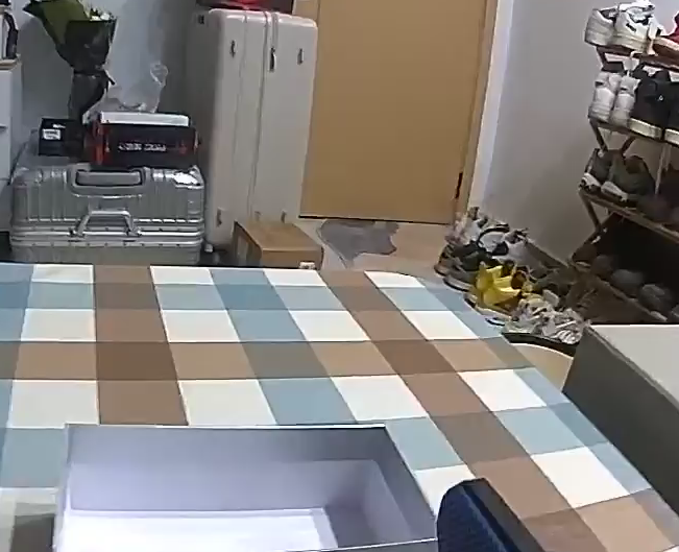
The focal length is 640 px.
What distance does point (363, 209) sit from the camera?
8.434ft

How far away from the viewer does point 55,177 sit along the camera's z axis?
1391mm

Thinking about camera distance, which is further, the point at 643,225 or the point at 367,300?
the point at 643,225

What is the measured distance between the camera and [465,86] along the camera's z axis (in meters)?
2.524

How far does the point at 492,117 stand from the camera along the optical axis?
2.600 metres

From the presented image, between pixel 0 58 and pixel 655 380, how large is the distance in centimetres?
168.7

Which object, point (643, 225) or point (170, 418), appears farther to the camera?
point (643, 225)

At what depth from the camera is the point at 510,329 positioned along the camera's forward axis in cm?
159.8

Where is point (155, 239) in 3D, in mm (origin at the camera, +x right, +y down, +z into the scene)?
(-448, -92, 1533)

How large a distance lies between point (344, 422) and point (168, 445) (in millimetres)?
181

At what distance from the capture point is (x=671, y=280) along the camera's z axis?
1.580 metres

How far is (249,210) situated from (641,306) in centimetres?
112.5

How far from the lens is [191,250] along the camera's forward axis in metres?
1.581

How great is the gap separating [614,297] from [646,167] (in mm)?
370

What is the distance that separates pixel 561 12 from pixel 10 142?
6.418 feet

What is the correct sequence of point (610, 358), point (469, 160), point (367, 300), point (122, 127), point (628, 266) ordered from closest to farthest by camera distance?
point (610, 358) → point (367, 300) → point (122, 127) → point (628, 266) → point (469, 160)

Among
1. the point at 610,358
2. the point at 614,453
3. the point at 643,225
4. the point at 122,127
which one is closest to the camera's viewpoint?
the point at 614,453

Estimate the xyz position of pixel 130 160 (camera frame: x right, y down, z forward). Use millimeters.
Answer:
(-489, -281, 1459)

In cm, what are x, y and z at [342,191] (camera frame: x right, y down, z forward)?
(1.8, -32.7, 250.6)

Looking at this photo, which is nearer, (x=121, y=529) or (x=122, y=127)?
(x=121, y=529)

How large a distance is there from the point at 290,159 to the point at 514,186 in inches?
43.57

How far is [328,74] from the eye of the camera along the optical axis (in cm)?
230.2

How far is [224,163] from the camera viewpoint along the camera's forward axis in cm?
173.0
